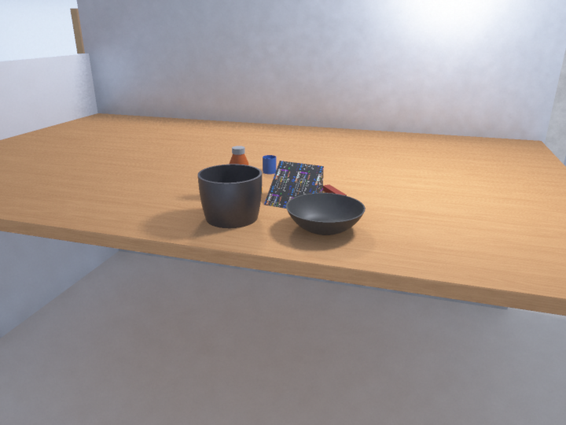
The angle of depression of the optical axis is 23 deg.
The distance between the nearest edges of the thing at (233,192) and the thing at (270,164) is 252 mm.
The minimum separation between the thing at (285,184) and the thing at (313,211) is 30 mm.
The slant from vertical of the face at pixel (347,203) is 29 deg.
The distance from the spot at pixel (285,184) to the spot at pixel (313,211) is 120 mm.
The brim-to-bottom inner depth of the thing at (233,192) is 96 mm.
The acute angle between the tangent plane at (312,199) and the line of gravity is 28 deg.
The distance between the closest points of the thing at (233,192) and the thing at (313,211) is 59 mm.
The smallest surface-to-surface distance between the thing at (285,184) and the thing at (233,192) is 43 mm.
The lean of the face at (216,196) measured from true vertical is 3 deg.
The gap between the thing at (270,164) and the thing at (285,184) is 153 mm.
